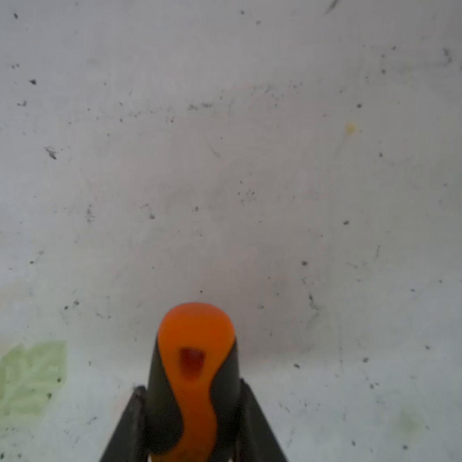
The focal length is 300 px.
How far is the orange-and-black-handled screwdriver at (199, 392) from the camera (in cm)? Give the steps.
Real size ≈ 2.3 cm
Opposite edges: (147, 390), (239, 395)
Size in the image = √((239 − 147)² + (395 − 390)²) = 92 px
Distance from the camera = focal length × real size / size in the image = 300 × 2.3 / 92 = 7.5 cm
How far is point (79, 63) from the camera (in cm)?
12.8
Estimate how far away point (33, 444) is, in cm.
13.1
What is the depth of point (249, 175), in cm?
12.5
